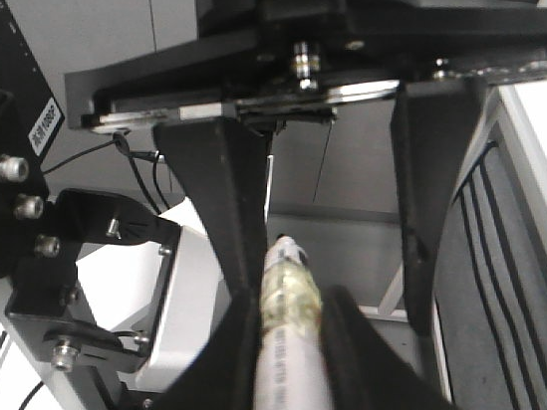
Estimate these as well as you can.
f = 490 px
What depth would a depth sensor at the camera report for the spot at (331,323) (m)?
0.097 metres

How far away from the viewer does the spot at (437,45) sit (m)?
0.131 metres

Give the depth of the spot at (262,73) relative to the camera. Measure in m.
0.146 metres

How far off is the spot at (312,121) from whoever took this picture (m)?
0.184 metres

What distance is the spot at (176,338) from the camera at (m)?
0.215 metres

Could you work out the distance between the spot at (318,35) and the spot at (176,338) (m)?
0.145 metres

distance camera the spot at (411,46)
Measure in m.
0.132 metres

